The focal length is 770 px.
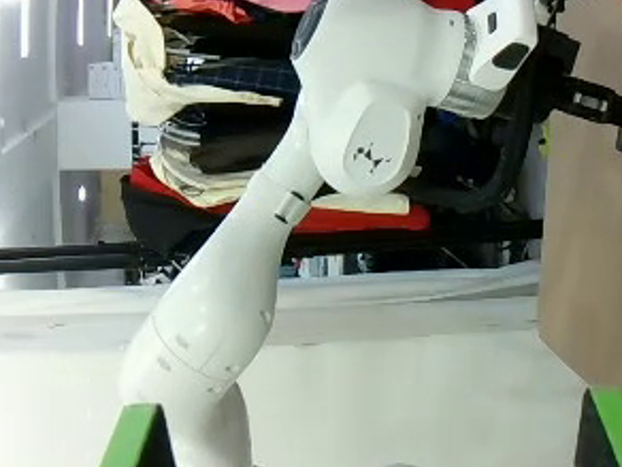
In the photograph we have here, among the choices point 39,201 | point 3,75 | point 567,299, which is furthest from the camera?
point 39,201

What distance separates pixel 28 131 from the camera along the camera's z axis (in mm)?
4814

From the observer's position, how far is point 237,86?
182.6 cm

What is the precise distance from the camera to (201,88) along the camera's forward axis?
184.4 centimetres

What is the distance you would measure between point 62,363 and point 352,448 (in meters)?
0.82

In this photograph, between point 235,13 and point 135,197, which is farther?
point 135,197

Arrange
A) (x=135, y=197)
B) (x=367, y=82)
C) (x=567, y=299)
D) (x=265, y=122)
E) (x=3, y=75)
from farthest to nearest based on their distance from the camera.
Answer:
1. (x=3, y=75)
2. (x=135, y=197)
3. (x=265, y=122)
4. (x=567, y=299)
5. (x=367, y=82)

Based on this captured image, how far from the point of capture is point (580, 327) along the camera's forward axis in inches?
36.41

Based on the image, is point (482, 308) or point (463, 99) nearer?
point (463, 99)

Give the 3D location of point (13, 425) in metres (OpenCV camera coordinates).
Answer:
(-0.750, 0.485, 1.814)

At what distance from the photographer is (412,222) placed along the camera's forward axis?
2177mm

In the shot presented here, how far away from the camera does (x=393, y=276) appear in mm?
2459

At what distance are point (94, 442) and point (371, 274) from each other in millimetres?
1100

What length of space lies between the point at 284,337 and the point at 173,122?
2.060 ft

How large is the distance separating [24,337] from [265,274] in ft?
4.53

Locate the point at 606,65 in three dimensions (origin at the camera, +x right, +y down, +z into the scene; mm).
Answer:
(337, -191, 826)

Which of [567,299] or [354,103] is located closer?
[354,103]

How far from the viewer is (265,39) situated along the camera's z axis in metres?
1.81

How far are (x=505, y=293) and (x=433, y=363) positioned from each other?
43.9 centimetres

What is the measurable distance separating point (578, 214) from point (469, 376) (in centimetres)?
123.6

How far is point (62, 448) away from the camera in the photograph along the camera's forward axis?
184.2cm

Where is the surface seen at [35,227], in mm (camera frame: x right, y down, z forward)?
(-1834, -27, 4927)

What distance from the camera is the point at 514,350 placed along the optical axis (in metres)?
2.08
